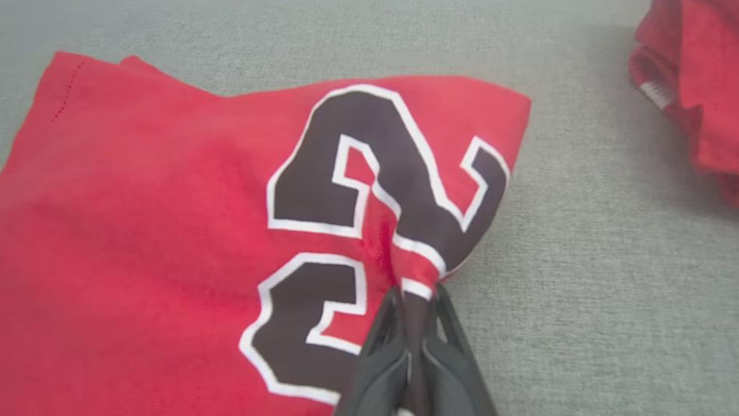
<question>Of the two, the surface at [489, 258] and the surface at [384, 52], which is closest to the camera?
(A) the surface at [489, 258]
(B) the surface at [384, 52]</question>
<answer>A</answer>
<question>Need the closer of the surface at [492, 371] and the surface at [189, 62] to the camera.
(A) the surface at [492, 371]
(B) the surface at [189, 62]</question>
<answer>A</answer>
<question>Depth of the surface at [605, 325] from the viewer?
(A) 0.203 m
(B) 0.117 m</question>
<answer>B</answer>
<question>checking depth order, the surface at [671, 95] or the surface at [89, 28] nearer the camera?
(A) the surface at [671, 95]
(B) the surface at [89, 28]</question>
<answer>A</answer>
